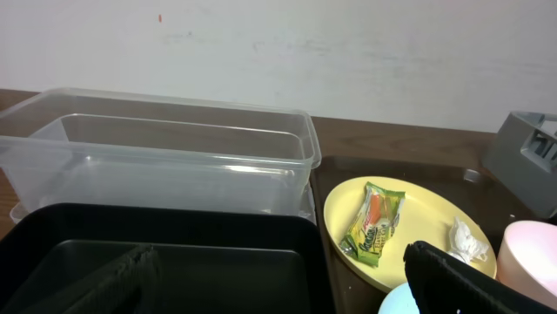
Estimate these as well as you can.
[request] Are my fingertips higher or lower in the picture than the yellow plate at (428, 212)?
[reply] Lower.
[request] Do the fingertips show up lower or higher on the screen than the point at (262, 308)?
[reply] Higher.
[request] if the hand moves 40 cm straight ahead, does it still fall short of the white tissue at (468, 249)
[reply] No.
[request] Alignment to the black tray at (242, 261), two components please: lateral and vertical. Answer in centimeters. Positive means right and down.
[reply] [-3.7, 14.3]
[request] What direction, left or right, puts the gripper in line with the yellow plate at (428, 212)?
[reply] right
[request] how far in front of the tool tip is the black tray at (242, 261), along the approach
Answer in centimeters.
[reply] 13.5
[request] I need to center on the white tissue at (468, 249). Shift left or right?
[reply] right
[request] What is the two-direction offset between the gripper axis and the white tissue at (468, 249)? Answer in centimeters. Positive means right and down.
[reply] [19.7, 14.3]
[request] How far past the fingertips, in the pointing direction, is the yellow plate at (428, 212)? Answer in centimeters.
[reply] 23.0
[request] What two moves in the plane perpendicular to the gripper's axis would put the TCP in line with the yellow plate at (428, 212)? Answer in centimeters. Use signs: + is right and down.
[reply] [19.4, 15.5]
